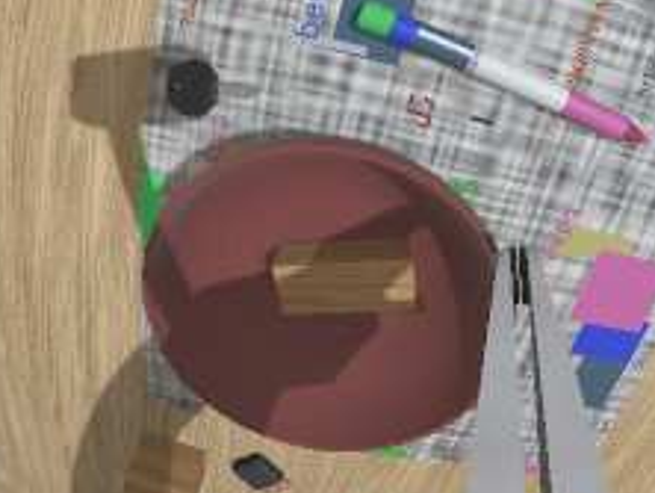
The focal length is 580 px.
Estimate the camera's range to the marker located at x=497, y=72.
a) 348 millimetres
b) 220 millimetres
b)
Depth reading at the bowl located at x=320, y=355?
a) 147 millimetres
b) 621 millimetres
c) 302 millimetres
c)
What's the depth to the key located at x=202, y=87?
a) 447 millimetres
b) 795 millimetres
c) 252 millimetres
d) 1411 millimetres
c)
Estimate how far from the lens the block located at x=346, y=276 is.
a) 150 millimetres
b) 86 millimetres
c) 264 millimetres
c)
Find the distance between the marker located at x=497, y=72 and the key located at x=202, y=87.
a) 250 millimetres
b) 68 millimetres
c) 131 millimetres
d) 36 millimetres
c)
Looking at this photo, what's the depth of the plug located at x=261, y=473?
a) 375 millimetres
b) 673 millimetres
a)
Need the closer of the surface at x=535, y=184 and the surface at x=66, y=293 to the camera.
a) the surface at x=66, y=293
b) the surface at x=535, y=184
b)
If I'm looking through this camera, how far away is the surface at x=396, y=320?
a) 471 millimetres
b) 294 millimetres
b)
